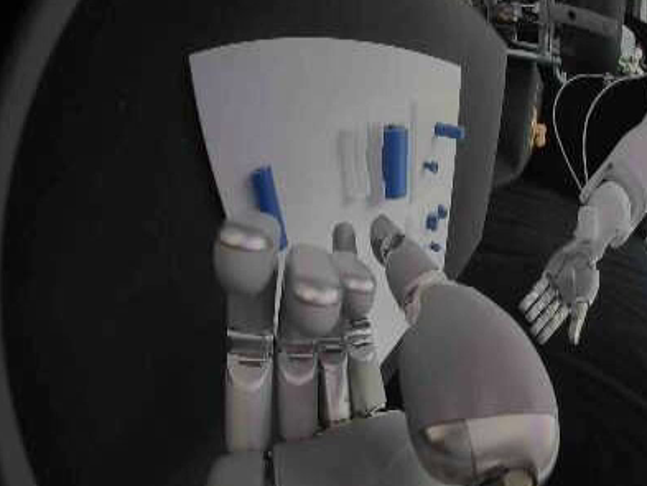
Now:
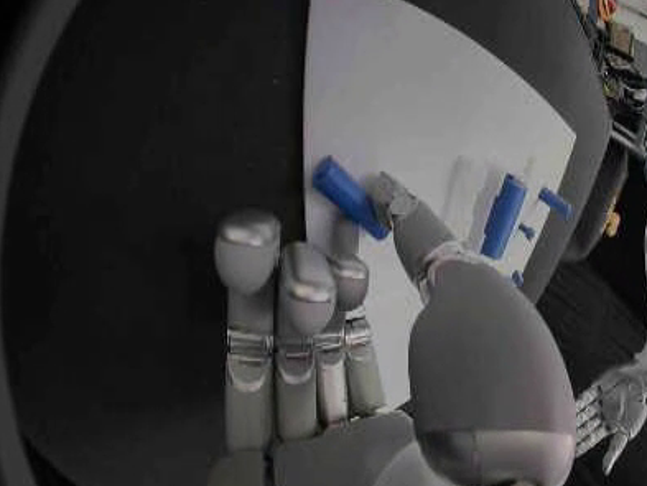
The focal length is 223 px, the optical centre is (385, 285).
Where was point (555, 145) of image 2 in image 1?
[438, 84]
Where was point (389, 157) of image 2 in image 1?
[280, 156]
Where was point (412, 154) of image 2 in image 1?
[298, 145]
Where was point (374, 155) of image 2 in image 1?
[268, 160]
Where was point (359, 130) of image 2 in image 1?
[251, 147]
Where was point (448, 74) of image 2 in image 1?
[310, 73]
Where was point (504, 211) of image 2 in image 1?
[394, 157]
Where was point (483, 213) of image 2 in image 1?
[376, 166]
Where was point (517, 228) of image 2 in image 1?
[420, 167]
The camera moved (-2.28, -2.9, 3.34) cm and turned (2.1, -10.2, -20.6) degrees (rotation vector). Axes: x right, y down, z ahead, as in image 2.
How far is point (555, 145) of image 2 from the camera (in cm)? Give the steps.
Same point in image 1: (438, 84)
Lens distortion: too large to triangulate
Depth by eye ≈ 21.7 cm
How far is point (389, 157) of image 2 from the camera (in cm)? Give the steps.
Same point in image 1: (280, 156)
Lens distortion: too large to triangulate
Depth by eye ≈ 12.2 cm
